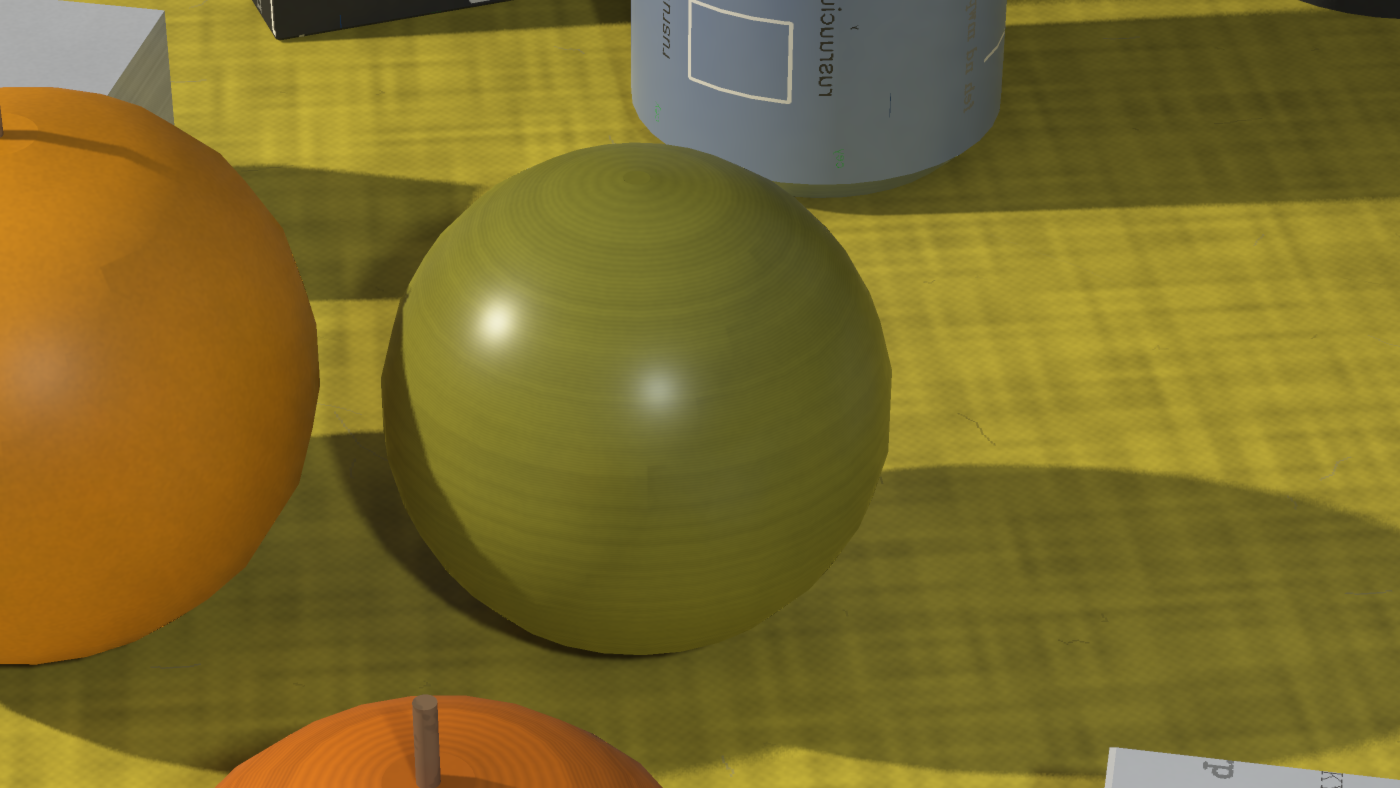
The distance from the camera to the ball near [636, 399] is 0.431 meters.
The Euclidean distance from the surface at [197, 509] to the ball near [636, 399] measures 0.058 meters.
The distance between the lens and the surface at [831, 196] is 0.573 meters.
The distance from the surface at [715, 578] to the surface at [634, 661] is 0.035 meters.
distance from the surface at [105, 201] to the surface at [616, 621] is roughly 0.082 meters
